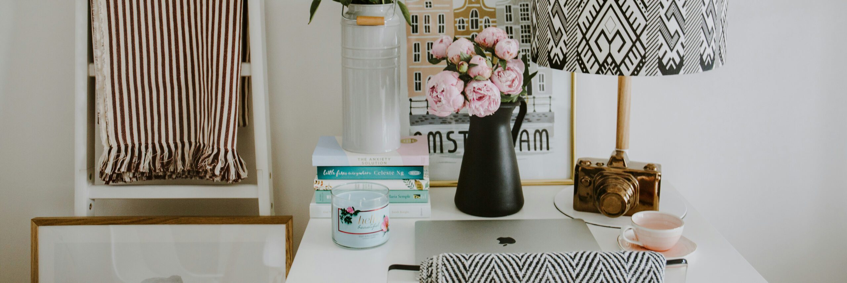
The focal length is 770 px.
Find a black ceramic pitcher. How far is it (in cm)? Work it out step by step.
Location: (491, 165)
Opposite edges: (483, 216), (501, 103)
Apparent size = sqrt((501 - 483)^2 + (216 - 103)^2) = 114 px
True size ≈ 20.1 cm
Distance from the camera = focal length * true size / apparent size = 770 * 20.1 / 114 = 135.8 cm
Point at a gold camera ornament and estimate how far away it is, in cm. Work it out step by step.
Location: (616, 186)
Opposite edges: (573, 186), (660, 186)
Apparent size = 660 - 573 = 87 px
True size ≈ 15.0 cm
Distance from the camera = focal length * true size / apparent size = 770 * 15.0 / 87 = 132.8 cm
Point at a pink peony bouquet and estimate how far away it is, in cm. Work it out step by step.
Location: (476, 74)
Opposite edges: (426, 90), (526, 62)
Apparent size = sqrt((526 - 426)^2 + (90 - 62)^2) = 104 px
True size ≈ 16.7 cm
Distance from the camera = focal length * true size / apparent size = 770 * 16.7 / 104 = 123.6 cm
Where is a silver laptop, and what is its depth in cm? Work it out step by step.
Location: (501, 236)
Opposite edges: (415, 237), (593, 236)
Apparent size = sqrt((593 - 415)^2 + (237 - 236)^2) = 178 px
True size ≈ 29.7 cm
Distance from the camera = focal length * true size / apparent size = 770 * 29.7 / 178 = 128.5 cm
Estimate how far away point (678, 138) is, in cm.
159.1
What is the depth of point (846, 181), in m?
1.604
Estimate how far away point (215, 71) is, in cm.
143.0
